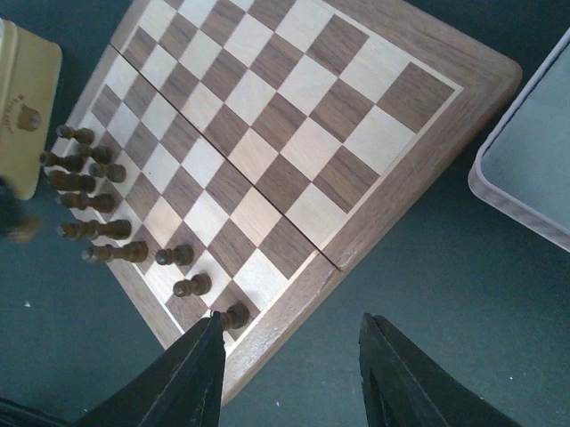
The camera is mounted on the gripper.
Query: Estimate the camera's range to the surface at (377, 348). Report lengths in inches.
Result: Roughly 3.0 in
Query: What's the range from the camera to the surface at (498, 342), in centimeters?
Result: Roughly 19.2 cm
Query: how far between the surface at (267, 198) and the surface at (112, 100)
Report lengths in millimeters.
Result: Roughly 182 mm
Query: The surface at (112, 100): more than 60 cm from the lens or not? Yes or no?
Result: No
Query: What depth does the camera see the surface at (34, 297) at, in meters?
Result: Roughly 0.382 m
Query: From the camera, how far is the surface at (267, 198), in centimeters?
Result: Roughly 23.2 cm
